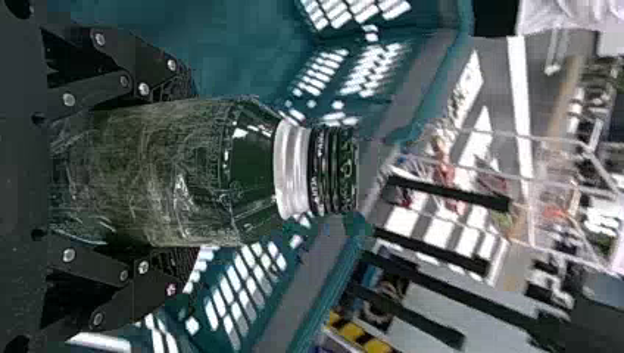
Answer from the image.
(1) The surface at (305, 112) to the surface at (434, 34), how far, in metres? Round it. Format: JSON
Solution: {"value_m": 0.2}
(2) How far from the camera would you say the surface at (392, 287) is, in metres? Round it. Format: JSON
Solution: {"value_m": 2.0}
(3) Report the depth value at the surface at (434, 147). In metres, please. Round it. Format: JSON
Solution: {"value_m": 1.9}
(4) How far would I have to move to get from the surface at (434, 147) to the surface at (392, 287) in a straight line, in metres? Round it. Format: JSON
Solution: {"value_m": 0.9}
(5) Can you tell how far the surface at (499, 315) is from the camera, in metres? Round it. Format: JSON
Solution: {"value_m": 1.0}
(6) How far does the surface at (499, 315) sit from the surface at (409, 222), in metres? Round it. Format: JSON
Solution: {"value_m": 1.7}
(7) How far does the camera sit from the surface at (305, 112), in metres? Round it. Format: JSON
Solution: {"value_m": 0.4}
